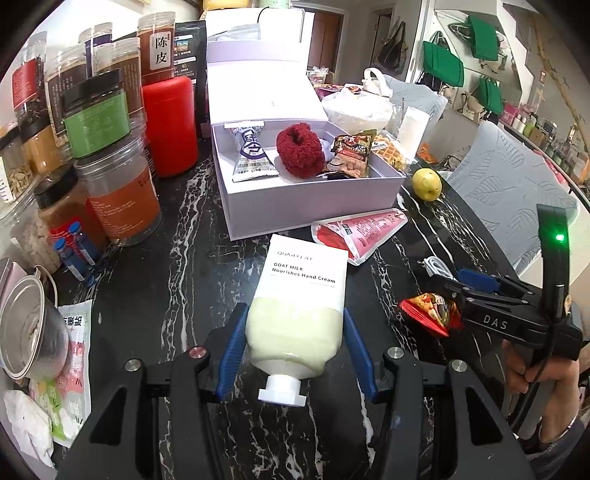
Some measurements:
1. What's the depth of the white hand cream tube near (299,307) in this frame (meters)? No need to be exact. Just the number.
0.11
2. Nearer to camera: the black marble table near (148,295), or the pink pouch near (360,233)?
black marble table
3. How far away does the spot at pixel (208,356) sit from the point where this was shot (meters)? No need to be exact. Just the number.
0.07
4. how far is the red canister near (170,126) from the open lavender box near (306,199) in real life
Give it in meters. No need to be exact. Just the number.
0.22
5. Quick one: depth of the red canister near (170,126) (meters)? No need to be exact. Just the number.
0.25
